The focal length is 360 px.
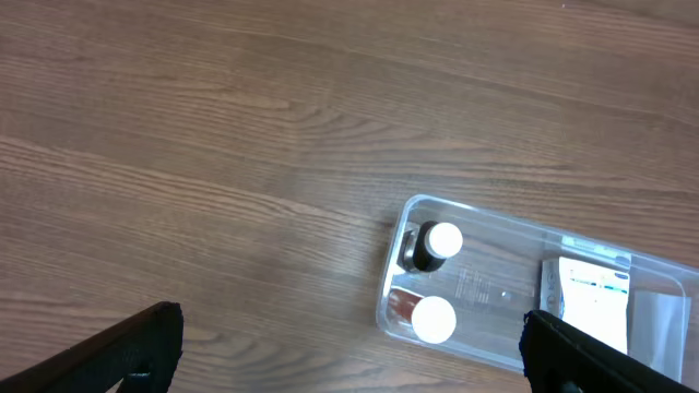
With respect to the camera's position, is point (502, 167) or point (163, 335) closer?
point (163, 335)

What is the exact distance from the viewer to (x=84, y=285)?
38.5 centimetres

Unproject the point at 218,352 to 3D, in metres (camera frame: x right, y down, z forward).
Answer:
(-0.143, 0.168, 0.382)

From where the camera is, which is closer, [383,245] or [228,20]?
[383,245]

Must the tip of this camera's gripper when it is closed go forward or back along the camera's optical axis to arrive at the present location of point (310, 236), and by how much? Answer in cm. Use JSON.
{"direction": "forward", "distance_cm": 31.9}

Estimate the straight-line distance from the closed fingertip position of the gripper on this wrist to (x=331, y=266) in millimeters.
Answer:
317

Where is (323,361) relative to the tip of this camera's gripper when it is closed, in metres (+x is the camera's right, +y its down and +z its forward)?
(-0.029, 0.147, 0.292)

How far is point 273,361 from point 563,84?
20.02 inches

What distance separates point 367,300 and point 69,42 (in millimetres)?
488

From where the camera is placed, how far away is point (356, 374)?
387 millimetres

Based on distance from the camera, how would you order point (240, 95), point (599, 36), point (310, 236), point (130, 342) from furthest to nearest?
point (599, 36), point (240, 95), point (310, 236), point (130, 342)

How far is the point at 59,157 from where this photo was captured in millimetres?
411

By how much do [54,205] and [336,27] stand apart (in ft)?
1.323

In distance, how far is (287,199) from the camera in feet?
1.379

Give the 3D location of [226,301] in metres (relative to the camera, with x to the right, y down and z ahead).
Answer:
(-0.138, 0.116, 0.392)

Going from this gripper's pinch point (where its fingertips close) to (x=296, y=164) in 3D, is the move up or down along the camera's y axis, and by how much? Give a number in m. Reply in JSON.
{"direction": "up", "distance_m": 0.073}

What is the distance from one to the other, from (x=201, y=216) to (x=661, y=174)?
1.927 feet

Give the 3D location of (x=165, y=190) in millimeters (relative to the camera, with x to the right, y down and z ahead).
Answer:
(-216, -8, 412)

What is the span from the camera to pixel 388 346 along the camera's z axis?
1.297 feet

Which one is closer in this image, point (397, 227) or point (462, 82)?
point (397, 227)

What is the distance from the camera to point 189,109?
17.08 inches

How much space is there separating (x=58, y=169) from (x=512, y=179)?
546 millimetres

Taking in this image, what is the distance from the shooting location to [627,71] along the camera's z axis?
1.610 ft

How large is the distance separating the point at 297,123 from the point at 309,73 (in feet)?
0.231

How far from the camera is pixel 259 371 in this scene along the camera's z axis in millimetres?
381

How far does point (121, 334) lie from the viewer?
73mm

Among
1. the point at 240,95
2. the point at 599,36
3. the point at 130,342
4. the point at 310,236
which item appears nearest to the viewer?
the point at 130,342
